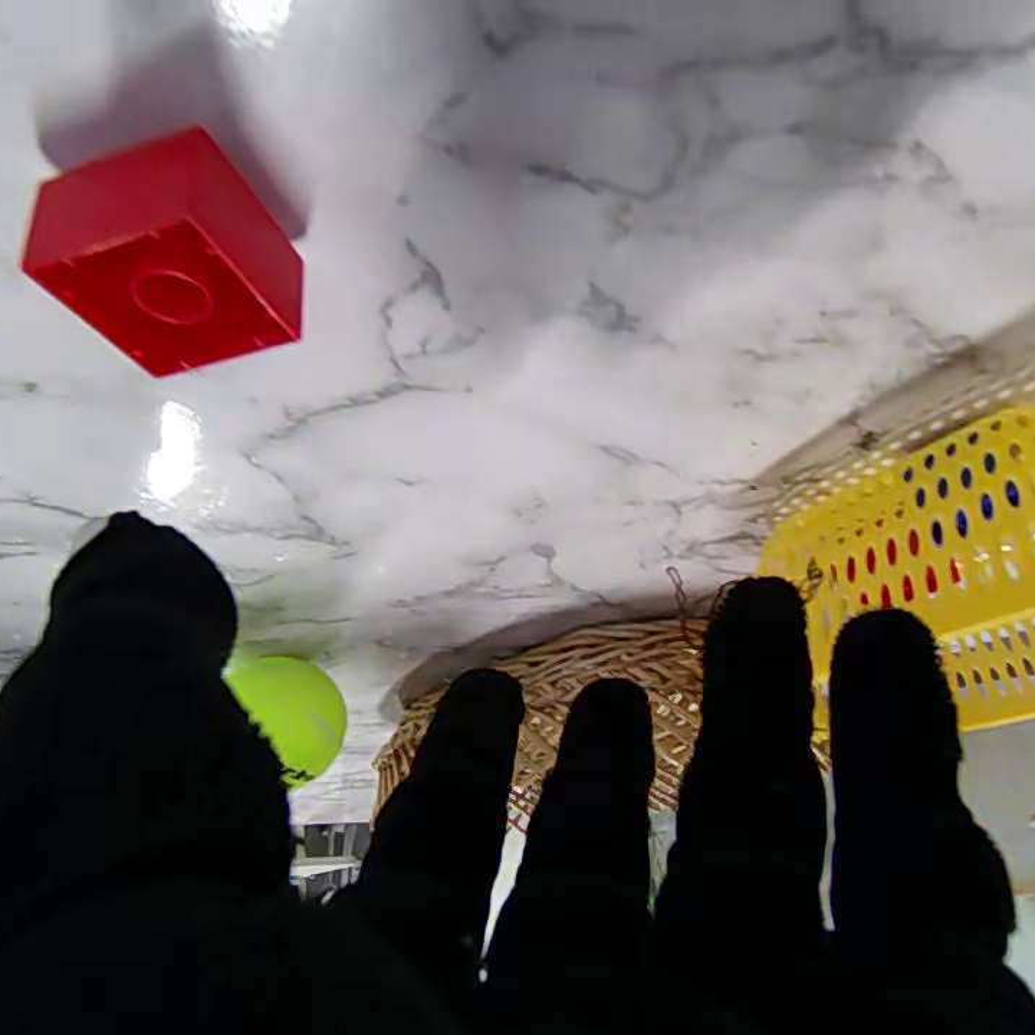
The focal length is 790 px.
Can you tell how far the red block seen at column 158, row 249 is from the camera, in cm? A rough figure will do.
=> 13 cm.
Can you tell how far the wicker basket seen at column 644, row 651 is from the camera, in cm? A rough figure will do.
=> 36 cm.
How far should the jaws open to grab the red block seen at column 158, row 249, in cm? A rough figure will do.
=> Somewhere near 4 cm.
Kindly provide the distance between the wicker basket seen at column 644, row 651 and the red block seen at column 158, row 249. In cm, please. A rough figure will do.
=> It's about 28 cm.
